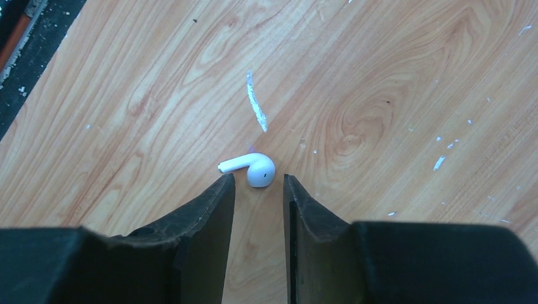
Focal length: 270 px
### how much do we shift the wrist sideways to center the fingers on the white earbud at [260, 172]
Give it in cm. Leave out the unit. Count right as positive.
+0.3

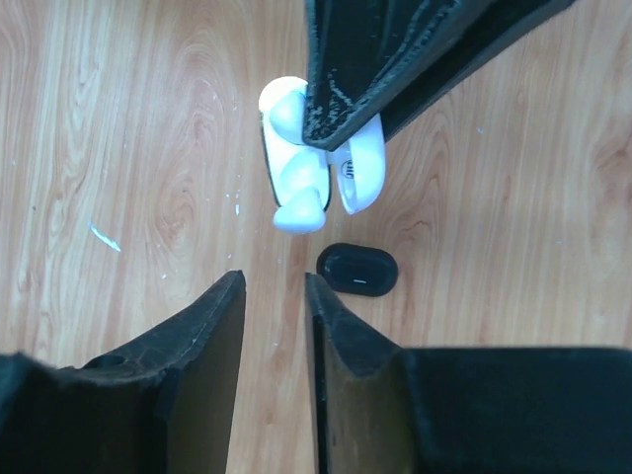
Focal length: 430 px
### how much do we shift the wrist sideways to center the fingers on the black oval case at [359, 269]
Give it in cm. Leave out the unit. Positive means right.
+6.1

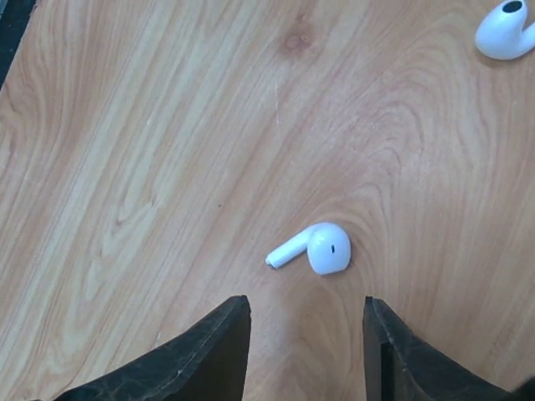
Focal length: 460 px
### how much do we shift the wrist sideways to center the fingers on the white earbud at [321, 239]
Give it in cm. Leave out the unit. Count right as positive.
+0.7

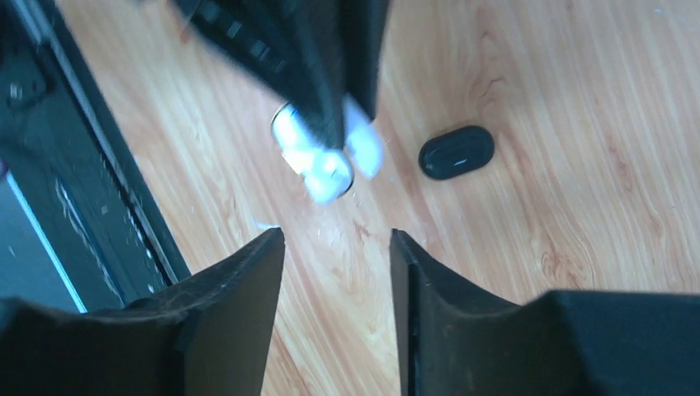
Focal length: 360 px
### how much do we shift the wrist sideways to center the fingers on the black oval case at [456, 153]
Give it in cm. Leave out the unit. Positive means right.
+10.1

